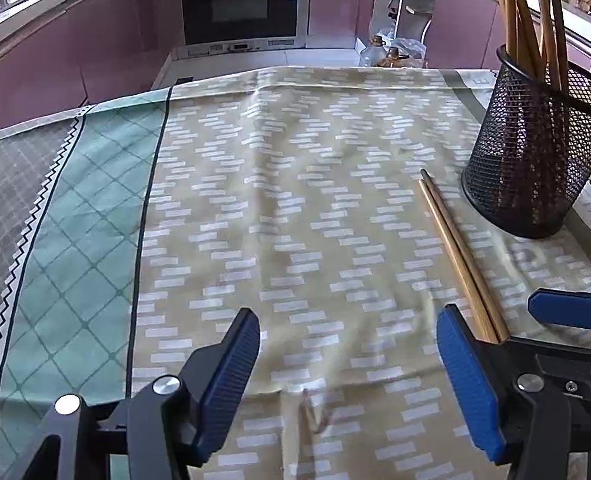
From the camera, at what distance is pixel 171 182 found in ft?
0.745

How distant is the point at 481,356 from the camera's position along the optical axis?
0.083 meters

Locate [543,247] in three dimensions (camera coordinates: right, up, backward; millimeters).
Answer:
(153, -7, -188)

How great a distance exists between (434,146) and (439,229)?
0.088m

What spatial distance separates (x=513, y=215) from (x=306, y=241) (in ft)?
0.412

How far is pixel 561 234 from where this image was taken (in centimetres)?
19.5

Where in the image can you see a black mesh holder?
[543,157]

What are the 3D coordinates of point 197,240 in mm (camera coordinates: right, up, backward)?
(-54, -1, -194)

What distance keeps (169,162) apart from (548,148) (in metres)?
0.238

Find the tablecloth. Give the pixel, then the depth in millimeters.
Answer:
[286,192], 220 millimeters

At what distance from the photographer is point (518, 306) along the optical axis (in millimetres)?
163

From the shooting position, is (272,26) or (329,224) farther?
(272,26)

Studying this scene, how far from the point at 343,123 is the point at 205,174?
0.376 feet

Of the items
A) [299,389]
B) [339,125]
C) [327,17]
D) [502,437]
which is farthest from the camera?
[327,17]

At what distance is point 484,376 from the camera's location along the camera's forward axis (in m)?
0.075

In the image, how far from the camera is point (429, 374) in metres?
0.144

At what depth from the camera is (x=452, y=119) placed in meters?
0.283

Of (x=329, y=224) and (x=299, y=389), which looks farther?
(x=329, y=224)

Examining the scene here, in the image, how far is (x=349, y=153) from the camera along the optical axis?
247 mm
